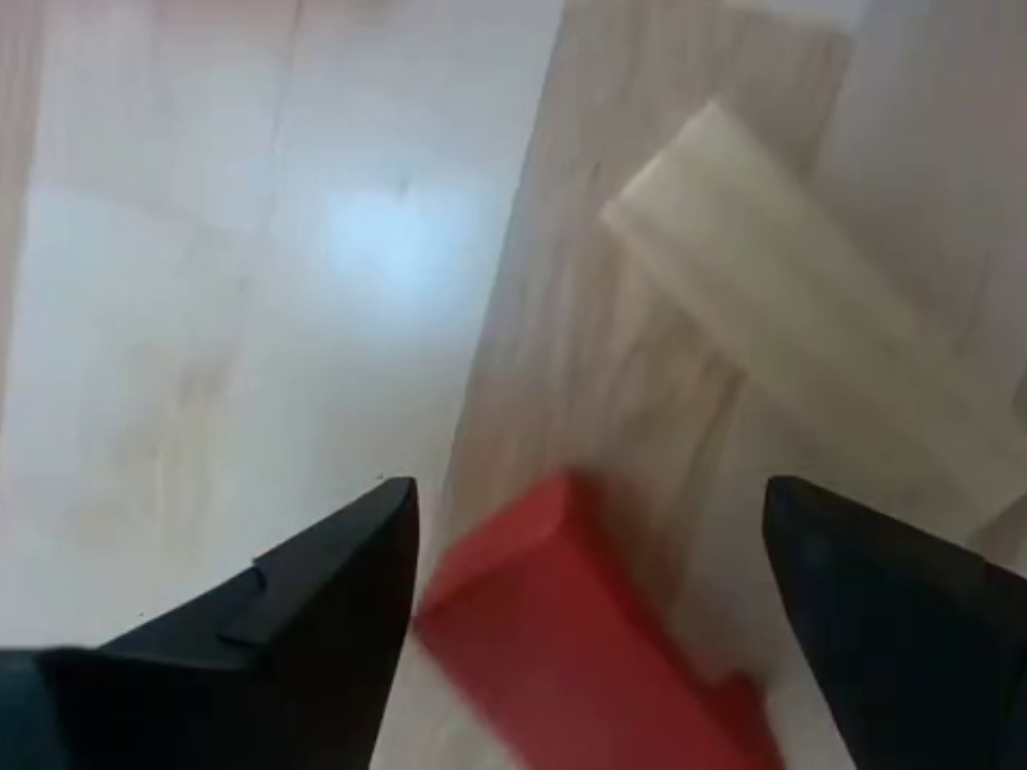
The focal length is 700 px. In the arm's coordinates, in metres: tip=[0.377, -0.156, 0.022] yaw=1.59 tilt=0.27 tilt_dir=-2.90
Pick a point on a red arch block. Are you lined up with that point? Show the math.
Red arch block: pixel (542, 629)
Where the gripper would land: (589, 513)
Error right in the picture ≈ -0.006 m
Error up in the picture ≈ -0.013 m
Picture right, in the arm's axes = (cos(yaw), sin(yaw)) = (cos(1.59), sin(1.59)) = (-0.019, 1.000)
Picture up, in the arm's axes = (-sin(yaw), cos(yaw)) = (-1.000, -0.019)
Move = error right × picture right + error up × picture up = -0.006 × (-0.019, 1.000) + (-0.013) × (-1.000, -0.019) = (0.013, -0.006) m
New position = tip + move = (0.377, -0.156) + (0.013, -0.006) = (0.390, -0.162) m
Length of the move = √(0.013² + (-0.006)²) = 0.014 m
Lined up (within 0.02 m)? 0.014 < 0.02, so yes
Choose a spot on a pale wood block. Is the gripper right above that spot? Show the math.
Pale wood block: pixel (820, 321)
Where the gripper would land: (589, 513)
Error right in the picture ≈ 0.035 m
Error up in the picture ≈ 0.030 m
Picture right, in the arm's axes = (cos(yaw), sin(yaw)) = (cos(1.59), sin(1.59)) = (-0.019, 1.000)
Picture up, in the arm's axes = (-sin(yaw), cos(yaw)) = (-1.000, -0.019)
Move = error right × picture right + error up × picture up = 0.035 × (-0.019, 1.000) + 0.030 × (-1.000, -0.019) = (-0.031, 0.034) m
New position = tip + move = (0.377, -0.156) + (-0.031, 0.034) = (0.346, -0.122) m
Length of the move = √((-0.031)² + 0.034²) = 0.046 m
Lined up (within 0.02 m)? 0.046 ≥ 0.02, so no
